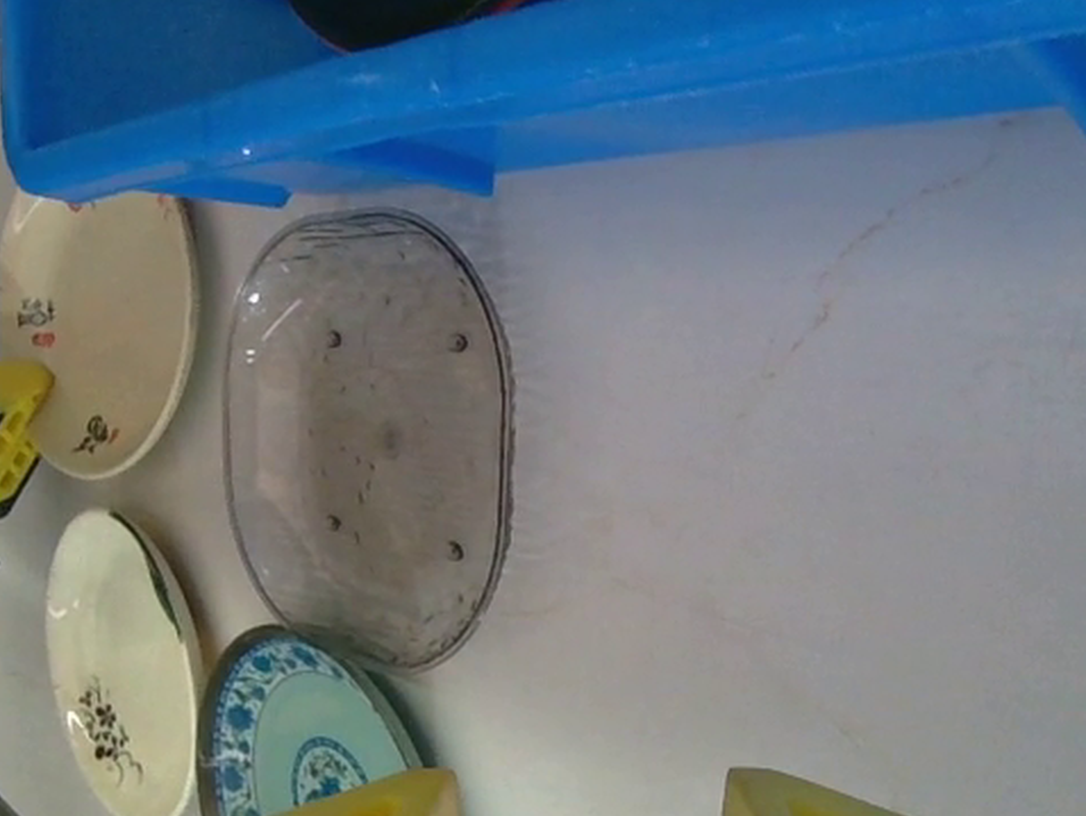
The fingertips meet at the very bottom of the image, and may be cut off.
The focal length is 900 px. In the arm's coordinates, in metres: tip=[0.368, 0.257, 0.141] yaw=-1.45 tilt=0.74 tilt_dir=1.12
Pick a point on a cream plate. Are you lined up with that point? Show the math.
Cream plate: at (121, 630)
Where the gripper would land if lowered straight down: (949, 606)
Error right in the image ≈ -0.389 m
Error up in the image ≈ -0.067 m
Image right, in the arm's axes = (cos(yaw), sin(yaw)) = (cos(-1.45), sin(-1.45)) = (0.121, -0.993)
Image up, in the arm's axes = (-sin(yaw), cos(yaw)) = (0.993, 0.121)
Move = error right * image right + error up * image up = -0.389 * (0.121, -0.993) + (-0.067) * (0.993, 0.121) = (-0.114, 0.378) m
Goal = tip + move = (0.368, 0.257) + (-0.114, 0.378) = (0.254, 0.635) m
Length of the move = sqrt((-0.114)^2 + 0.378^2) = 0.395 m
Lined up (within 0.02 m)? 0.395 >= 0.02, so no
